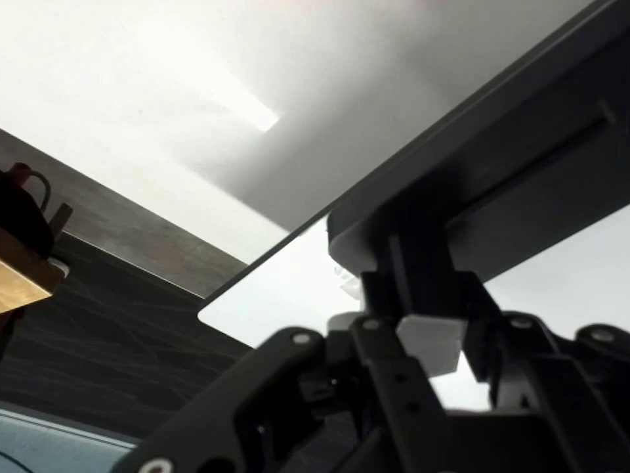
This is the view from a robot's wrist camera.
Which is closest to the camera between the spot at pixel [175, 359] and the spot at pixel [235, 378]?
=> Measured from the camera, the closer of the spot at pixel [175, 359] and the spot at pixel [235, 378] is the spot at pixel [235, 378].
Depth of the spot at pixel [528, 74] from the viewer?
=> The spot at pixel [528, 74] sits 5.4 inches from the camera.
Please give distance of the spot at pixel [528, 74] from the spot at pixel [448, 177].
=> The straight-line distance between the spot at pixel [528, 74] and the spot at pixel [448, 177] is 1.5 inches.
The spot at pixel [175, 359] is how far from the spot at pixel [434, 146]?
=> The distance separating the spot at pixel [434, 146] and the spot at pixel [175, 359] is roughly 84.5 inches.
